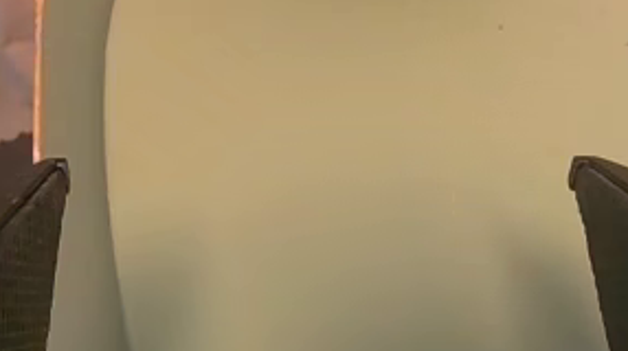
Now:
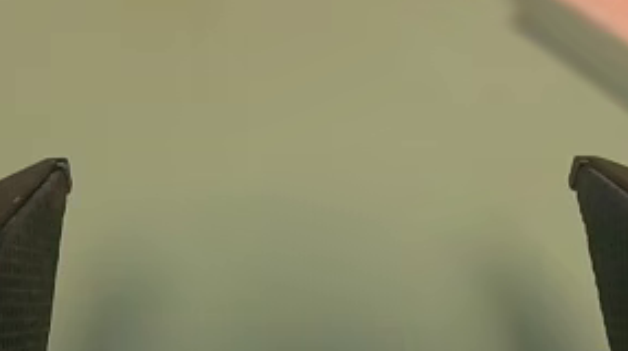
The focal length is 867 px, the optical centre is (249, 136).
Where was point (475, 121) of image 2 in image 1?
out of view
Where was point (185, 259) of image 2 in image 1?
[362, 159]
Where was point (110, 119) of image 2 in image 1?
[311, 24]
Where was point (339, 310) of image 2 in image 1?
[499, 230]
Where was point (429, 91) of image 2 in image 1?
[627, 46]
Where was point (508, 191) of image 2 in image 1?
out of view
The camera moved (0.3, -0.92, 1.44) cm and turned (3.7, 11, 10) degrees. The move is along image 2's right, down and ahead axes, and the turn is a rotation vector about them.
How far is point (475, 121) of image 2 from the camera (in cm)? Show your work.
Same point in image 1: out of view, so can't triangulate
Estimated depth: about 21.1 cm
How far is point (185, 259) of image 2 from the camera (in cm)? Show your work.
Same point in image 1: (362, 159)
Lens distortion: small
With the camera's turn undone = (362, 159) rotated by (-3.7, -11, -10) degrees = (203, 209)
Parallax in y = 209 - 259 = -50 px
Pixels from centre = 209 - 136 = 73 px
Depth = (focal length * move down - pixels from centre * move ahead) / parallax = (867 * (-0.92) - 73 * 1.44) / (-50) = (-797.64 - 105.12) / (-50) = -902.76 / (-50) = 18.1 cm
